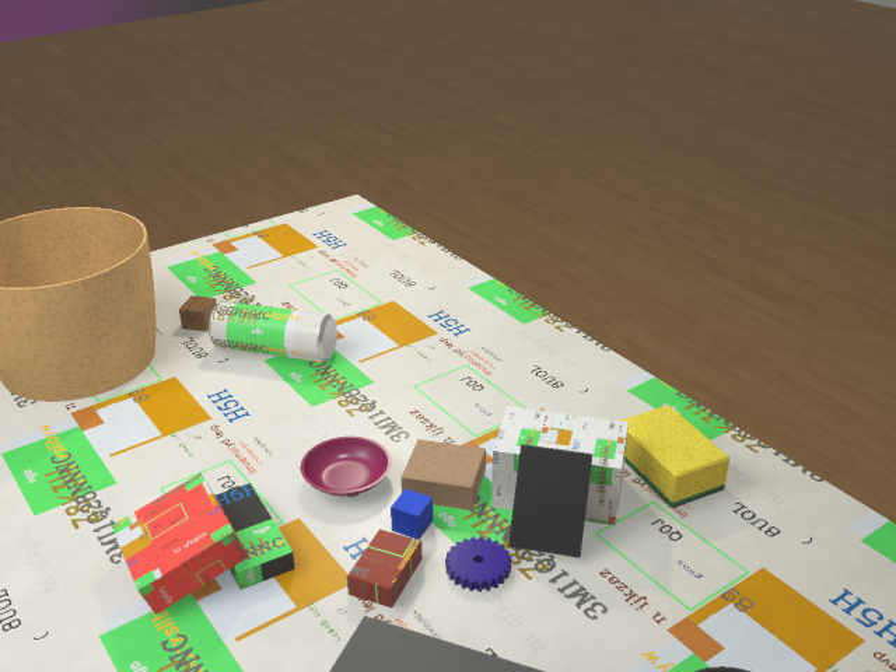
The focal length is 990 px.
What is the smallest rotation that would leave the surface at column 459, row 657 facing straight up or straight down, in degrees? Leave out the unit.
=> 0
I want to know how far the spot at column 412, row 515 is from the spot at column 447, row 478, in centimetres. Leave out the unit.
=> 5.6
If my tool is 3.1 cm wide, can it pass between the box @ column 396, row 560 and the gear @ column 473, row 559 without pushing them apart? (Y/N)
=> N.
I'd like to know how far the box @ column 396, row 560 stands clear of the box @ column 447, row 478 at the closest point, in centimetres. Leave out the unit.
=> 6.2
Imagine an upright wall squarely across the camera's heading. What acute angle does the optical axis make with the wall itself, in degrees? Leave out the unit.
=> 59
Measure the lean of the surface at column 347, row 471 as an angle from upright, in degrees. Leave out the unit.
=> 90
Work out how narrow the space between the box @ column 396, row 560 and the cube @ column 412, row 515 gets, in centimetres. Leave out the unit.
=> 2.0
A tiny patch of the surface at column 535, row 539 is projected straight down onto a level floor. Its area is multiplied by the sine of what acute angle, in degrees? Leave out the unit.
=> 35
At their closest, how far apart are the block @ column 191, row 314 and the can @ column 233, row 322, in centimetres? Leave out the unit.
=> 2.8
